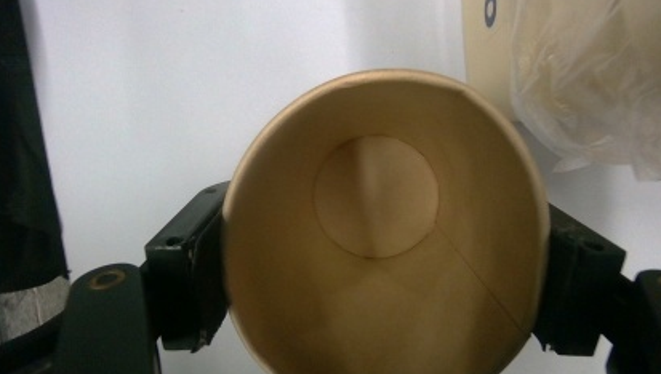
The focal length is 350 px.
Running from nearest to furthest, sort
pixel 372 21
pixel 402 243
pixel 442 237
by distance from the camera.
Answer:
1. pixel 442 237
2. pixel 402 243
3. pixel 372 21

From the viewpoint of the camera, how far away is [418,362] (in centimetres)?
8.1

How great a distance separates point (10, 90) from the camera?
0.215m

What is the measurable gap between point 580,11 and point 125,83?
234mm

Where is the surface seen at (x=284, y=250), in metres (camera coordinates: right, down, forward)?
(-0.013, 0.017, 0.095)

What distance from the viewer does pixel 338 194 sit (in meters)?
0.146

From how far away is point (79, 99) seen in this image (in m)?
0.222

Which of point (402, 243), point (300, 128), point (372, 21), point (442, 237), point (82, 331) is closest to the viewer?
point (82, 331)

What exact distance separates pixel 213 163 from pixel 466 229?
168 millimetres

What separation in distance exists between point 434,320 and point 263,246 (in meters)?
0.048

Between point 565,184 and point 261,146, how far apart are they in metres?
0.205

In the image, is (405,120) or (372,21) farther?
(372,21)

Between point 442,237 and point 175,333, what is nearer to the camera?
point 175,333

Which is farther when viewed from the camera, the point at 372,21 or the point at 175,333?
the point at 372,21

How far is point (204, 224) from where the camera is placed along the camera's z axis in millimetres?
70

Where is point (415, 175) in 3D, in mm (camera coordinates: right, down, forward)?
(33, -5, 138)

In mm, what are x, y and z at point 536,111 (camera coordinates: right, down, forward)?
(70, -26, 117)

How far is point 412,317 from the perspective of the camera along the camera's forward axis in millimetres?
96

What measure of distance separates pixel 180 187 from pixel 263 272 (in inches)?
6.44

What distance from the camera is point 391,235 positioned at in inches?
5.80

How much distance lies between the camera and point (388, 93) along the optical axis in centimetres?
7.1

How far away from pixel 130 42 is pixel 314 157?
0.576ft

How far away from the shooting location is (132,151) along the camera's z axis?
0.223 m
